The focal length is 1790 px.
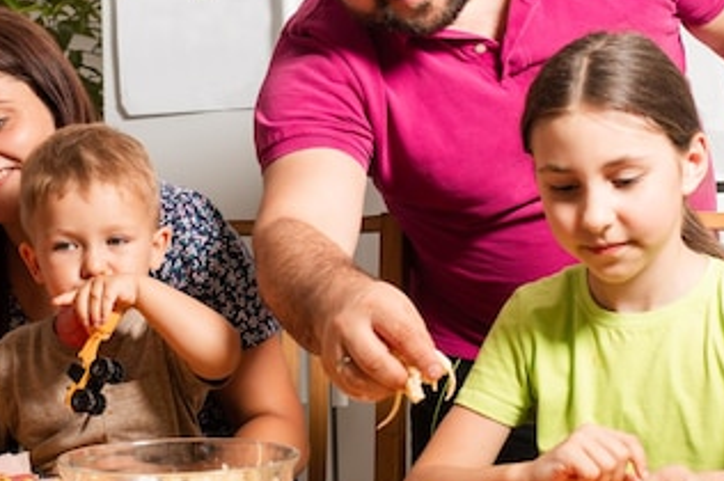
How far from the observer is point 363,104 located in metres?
2.18

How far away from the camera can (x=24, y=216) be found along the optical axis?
2000 millimetres

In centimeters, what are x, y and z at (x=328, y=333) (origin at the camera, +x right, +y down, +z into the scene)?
(-3, 9, 171)

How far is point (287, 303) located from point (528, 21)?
502mm

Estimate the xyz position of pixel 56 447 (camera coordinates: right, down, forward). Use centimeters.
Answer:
(-34, 23, 201)

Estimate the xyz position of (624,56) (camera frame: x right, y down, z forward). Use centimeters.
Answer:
(26, -18, 179)

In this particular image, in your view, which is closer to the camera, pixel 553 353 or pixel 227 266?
pixel 553 353

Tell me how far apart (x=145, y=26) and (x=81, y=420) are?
174cm

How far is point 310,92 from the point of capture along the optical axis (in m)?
2.16

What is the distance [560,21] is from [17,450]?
819mm

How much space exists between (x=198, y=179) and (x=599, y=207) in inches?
77.5

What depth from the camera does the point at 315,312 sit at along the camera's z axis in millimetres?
1789

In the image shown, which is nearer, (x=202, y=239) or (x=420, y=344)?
(x=420, y=344)

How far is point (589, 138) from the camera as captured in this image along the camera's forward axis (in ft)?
5.70

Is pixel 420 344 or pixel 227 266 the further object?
pixel 227 266

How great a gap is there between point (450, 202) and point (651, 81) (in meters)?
0.47

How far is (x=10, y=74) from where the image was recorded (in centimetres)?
226

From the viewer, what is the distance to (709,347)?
1.74 meters

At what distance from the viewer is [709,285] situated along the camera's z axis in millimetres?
1773

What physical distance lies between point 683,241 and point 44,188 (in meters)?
0.69

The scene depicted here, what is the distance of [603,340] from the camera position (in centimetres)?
179
